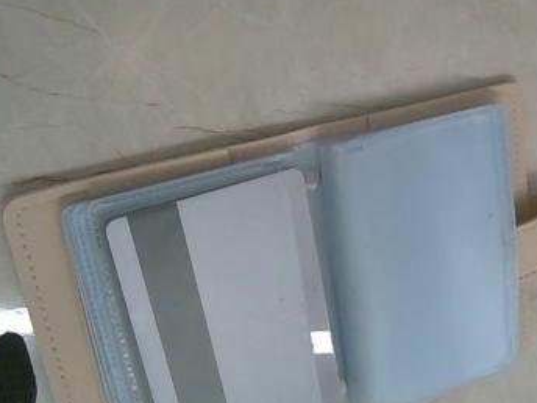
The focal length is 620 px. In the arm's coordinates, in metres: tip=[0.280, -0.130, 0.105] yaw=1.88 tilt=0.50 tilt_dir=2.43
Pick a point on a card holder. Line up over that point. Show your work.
Card holder: at (289, 299)
Where the gripper would land: (201, 215)
Offset right in the picture ≈ 0.024 m
Offset up in the picture ≈ -0.029 m
Picture right, in the arm's axes = (cos(yaw), sin(yaw)) = (cos(1.88), sin(1.88)) = (-0.304, 0.953)
Picture up, in the arm's axes = (-sin(yaw), cos(yaw)) = (-0.953, -0.304)
Move = offset right · picture right + offset up · picture up = 0.024 · (-0.304, 0.953) + (-0.029) · (-0.953, -0.304) = (0.020, 0.032) m
New position = tip + move = (0.280, -0.130) + (0.020, 0.032) = (0.300, -0.098) m
Distance to move = √(0.020² + 0.032²) = 0.038 m
Lined up before moving (within 0.02 m)? 0.038 ≥ 0.02, so no
